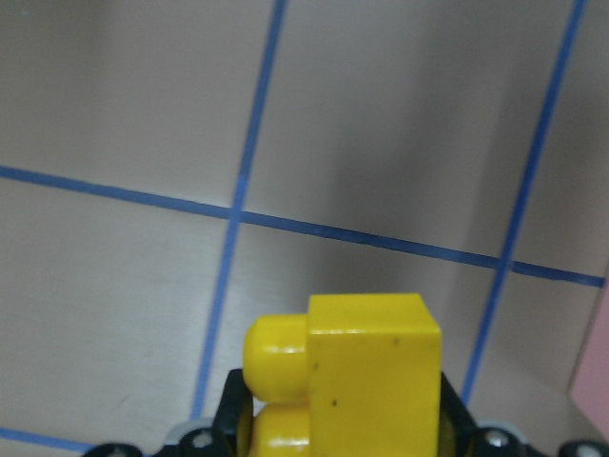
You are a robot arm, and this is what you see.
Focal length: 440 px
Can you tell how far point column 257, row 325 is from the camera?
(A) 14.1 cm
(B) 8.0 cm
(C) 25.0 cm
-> A
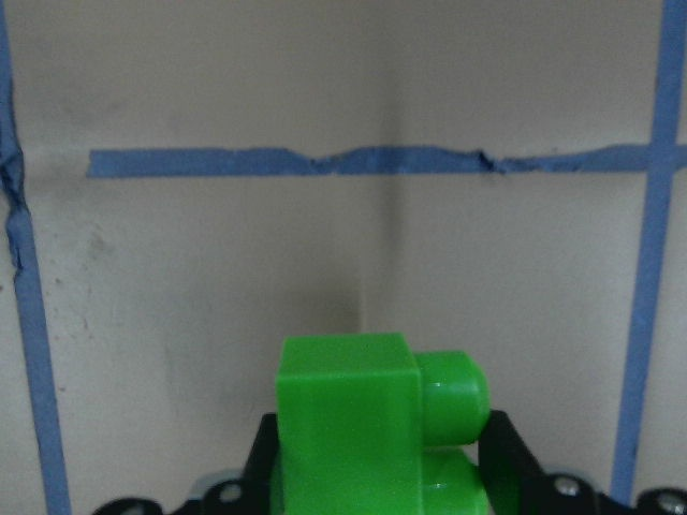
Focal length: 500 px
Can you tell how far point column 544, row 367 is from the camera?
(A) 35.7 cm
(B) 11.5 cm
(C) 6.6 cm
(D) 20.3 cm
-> D
